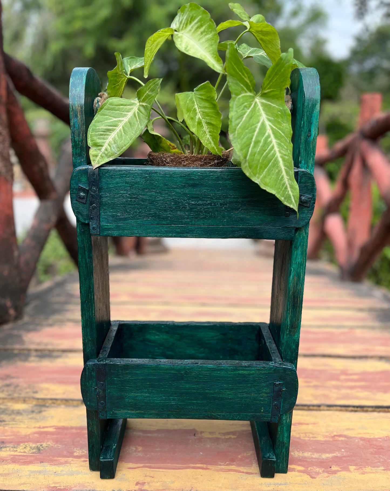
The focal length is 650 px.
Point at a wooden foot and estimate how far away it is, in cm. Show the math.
Location: (112, 448)
Endpoints: (105, 478), (118, 419)
Apparent size = sqrt((118 - 105)^2 + (478 - 419)^2) = 60 px
Real size ≈ 9.8 cm
Depth = focal length * real size / apparent size = 650 * 9.8 / 60 = 106.2 cm
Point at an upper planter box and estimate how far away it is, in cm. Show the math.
Location: (184, 201)
Endpoints: (70, 191), (312, 211)
Apparent size = sqrt((312 - 70)^2 + (211 - 191)^2) = 243 px
Real size ≈ 35.9 cm
Depth = focal length * real size / apparent size = 650 * 35.9 / 243 = 96.0 cm
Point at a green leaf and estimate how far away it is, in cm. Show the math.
Location: (264, 128)
Endpoints: (234, 50), (285, 204)
Apparent size = sqrt((285 - 234)^2 + (204 - 50)^2) = 162 px
Real size ≈ 22.6 cm
Depth = focal length * real size / apparent size = 650 * 22.6 / 162 = 90.7 cm
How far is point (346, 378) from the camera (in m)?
1.366
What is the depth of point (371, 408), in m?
1.237
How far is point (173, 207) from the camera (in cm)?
96.2
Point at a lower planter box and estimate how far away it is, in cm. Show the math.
Location: (190, 377)
Endpoints: (82, 371), (296, 374)
Apparent size = sqrt((296 - 82)^2 + (374 - 371)^2) = 214 px
Real size ≈ 33.4 cm
Depth = focal length * real size / apparent size = 650 * 33.4 / 214 = 101.4 cm
